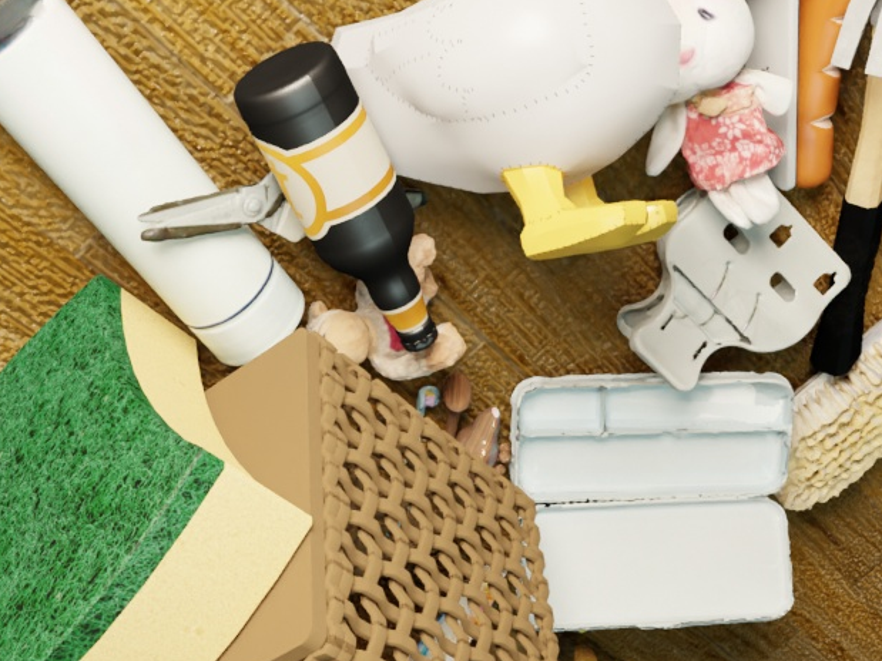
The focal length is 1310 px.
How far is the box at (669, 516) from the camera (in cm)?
94.4
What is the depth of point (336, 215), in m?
0.689
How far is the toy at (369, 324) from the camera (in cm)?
81.7
